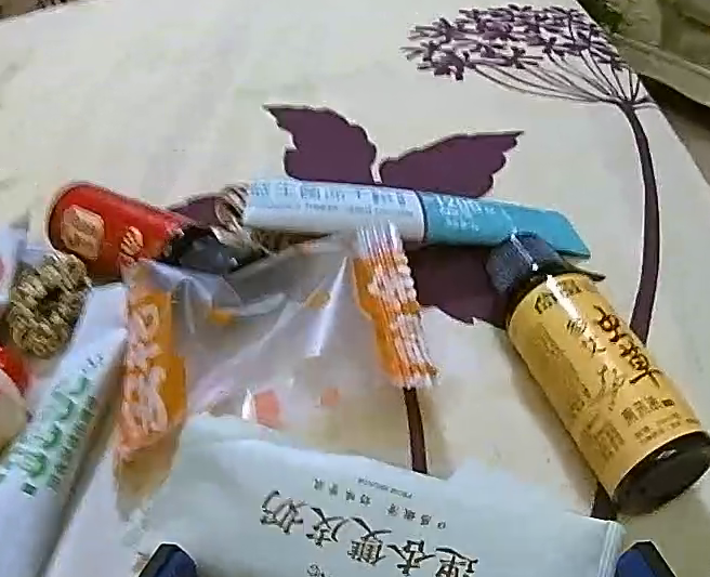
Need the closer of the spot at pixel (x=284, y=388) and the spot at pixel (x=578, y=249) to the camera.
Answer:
The spot at pixel (x=284, y=388).
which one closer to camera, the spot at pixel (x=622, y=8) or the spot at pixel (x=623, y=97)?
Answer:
The spot at pixel (x=623, y=97).
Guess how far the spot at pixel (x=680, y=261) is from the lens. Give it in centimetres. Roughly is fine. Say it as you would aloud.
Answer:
Eighteen centimetres.
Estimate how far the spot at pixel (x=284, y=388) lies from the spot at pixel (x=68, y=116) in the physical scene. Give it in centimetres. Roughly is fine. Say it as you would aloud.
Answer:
Twenty-one centimetres.
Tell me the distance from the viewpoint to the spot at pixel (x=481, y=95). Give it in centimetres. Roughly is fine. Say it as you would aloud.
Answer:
Twenty-six centimetres.
